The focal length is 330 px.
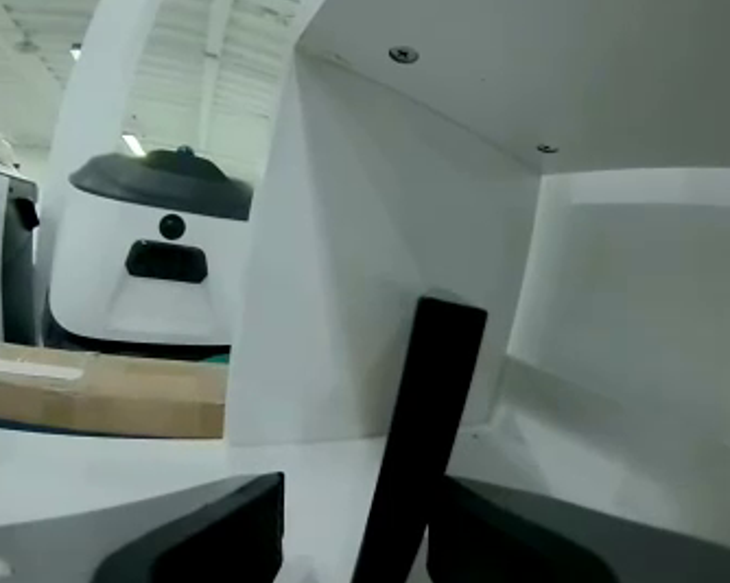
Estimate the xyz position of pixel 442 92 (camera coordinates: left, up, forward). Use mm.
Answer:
(-46, 120, 182)

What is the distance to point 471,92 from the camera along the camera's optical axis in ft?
0.58

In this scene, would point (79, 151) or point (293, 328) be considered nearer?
point (293, 328)

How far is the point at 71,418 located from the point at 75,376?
6.1cm

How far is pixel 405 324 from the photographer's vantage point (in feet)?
0.73

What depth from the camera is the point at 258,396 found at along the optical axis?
187 mm

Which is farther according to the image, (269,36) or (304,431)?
(269,36)

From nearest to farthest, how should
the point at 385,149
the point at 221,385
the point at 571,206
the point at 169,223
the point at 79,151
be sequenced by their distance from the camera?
the point at 385,149 → the point at 571,206 → the point at 221,385 → the point at 169,223 → the point at 79,151

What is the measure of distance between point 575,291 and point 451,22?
0.718ft

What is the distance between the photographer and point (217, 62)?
2358 millimetres

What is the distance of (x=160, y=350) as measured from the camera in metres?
0.63

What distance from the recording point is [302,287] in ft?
0.62

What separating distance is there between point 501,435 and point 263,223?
252 mm

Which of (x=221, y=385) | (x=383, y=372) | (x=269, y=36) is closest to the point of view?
(x=383, y=372)

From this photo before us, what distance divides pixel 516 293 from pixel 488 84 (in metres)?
0.17

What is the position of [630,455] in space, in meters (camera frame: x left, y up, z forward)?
(-0.188, -0.111, 0.179)

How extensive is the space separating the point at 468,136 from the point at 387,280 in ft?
0.40

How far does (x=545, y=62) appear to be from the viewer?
0.428 ft

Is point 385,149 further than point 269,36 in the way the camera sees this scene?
No

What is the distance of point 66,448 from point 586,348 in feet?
1.23

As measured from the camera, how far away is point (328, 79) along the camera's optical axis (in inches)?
6.87

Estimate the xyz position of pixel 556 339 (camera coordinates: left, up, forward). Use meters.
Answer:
(-0.162, -0.038, 0.256)

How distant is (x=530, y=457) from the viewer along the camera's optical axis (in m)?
0.23
